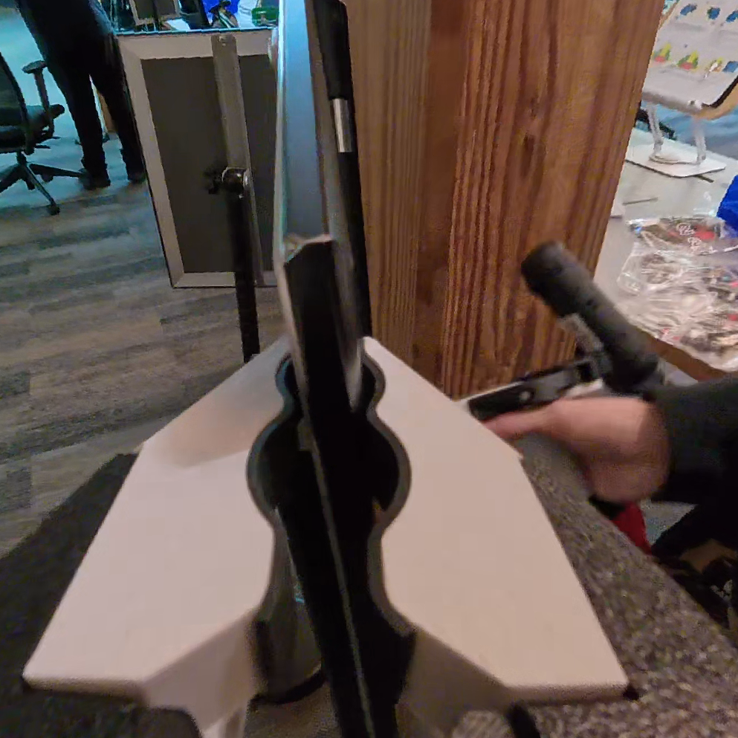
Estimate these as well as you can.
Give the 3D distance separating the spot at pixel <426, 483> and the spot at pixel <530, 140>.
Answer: Roughly 41.0 cm.
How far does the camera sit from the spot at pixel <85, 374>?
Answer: The spot at pixel <85, 374> sits about 210.8 cm away.
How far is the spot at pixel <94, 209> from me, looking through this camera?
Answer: 341.1 cm.
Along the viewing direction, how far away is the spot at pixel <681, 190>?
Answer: The camera is 146.0 cm from the spot at pixel <681, 190>.
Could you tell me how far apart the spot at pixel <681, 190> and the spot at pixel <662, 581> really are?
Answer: approx 159.5 cm
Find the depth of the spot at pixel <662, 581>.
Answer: About 7.7 cm from the camera.
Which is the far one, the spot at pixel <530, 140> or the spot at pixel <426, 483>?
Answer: Farther: the spot at pixel <530, 140>
